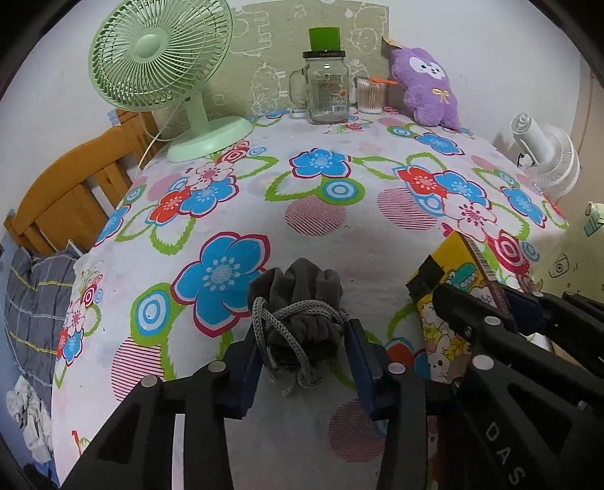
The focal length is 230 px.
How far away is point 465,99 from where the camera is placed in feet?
1.363

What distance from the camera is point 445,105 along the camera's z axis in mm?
321

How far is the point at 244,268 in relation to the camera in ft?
0.572

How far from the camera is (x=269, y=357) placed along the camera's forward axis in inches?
4.34

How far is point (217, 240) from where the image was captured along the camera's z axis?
7.74 inches

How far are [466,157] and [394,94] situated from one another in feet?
0.855

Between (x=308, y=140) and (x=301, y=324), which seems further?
(x=308, y=140)

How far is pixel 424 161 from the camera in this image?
26.0cm

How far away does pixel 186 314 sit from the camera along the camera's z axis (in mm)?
153

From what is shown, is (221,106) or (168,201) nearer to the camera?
(168,201)

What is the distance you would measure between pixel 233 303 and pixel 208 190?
0.167 meters

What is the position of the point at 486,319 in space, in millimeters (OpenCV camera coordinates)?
(70, 21, 67)

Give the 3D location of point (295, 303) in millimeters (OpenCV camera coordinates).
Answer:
(-4, 19, 107)

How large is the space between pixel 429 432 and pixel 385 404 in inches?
2.74

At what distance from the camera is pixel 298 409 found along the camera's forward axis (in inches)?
4.36

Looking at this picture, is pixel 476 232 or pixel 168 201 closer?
pixel 476 232

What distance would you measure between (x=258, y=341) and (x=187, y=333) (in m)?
0.077
